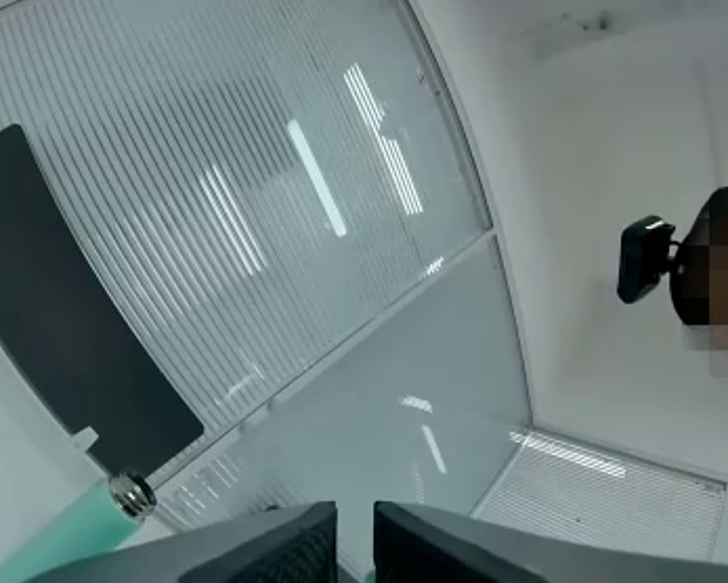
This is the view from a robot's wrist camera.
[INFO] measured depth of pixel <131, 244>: 61.2 centimeters
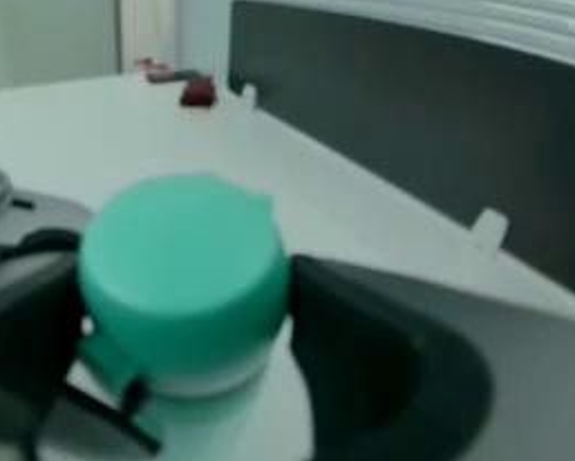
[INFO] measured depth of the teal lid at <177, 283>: 8.0 centimeters
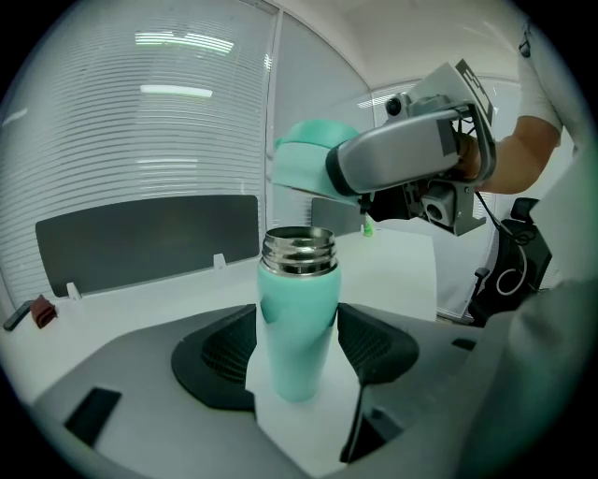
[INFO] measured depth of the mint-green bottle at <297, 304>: 7.9 centimeters
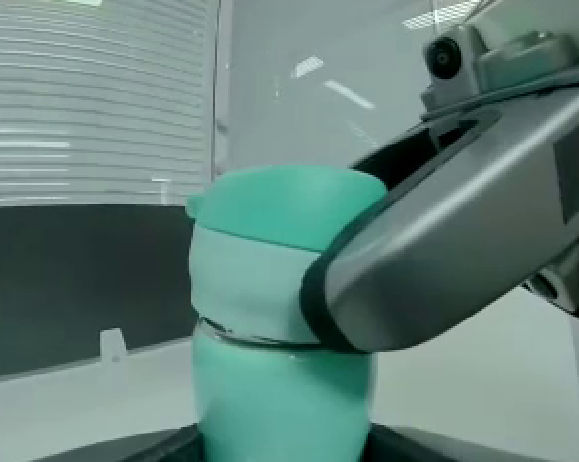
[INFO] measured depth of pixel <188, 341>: 51.2 centimeters
